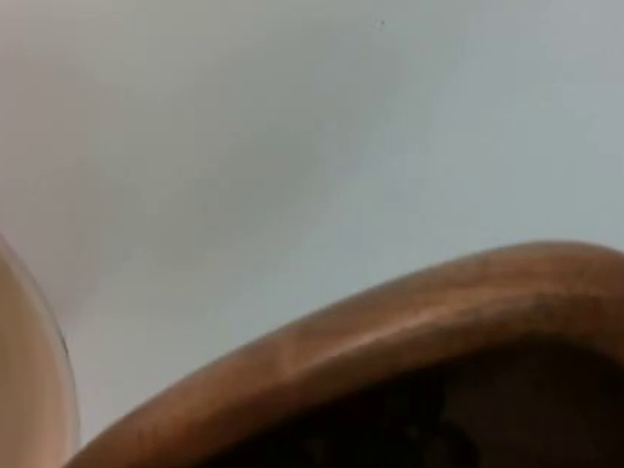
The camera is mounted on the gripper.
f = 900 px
Comparing how far point <143, 186> and point <595, 95> are from the camera, the nearer is point <143, 186>.
Between point <141, 384> and point <575, 33>, the lens is nearest to point <141, 384>.
Point <143, 186> lies at a distance from point <138, 49> of about 53 millimetres.
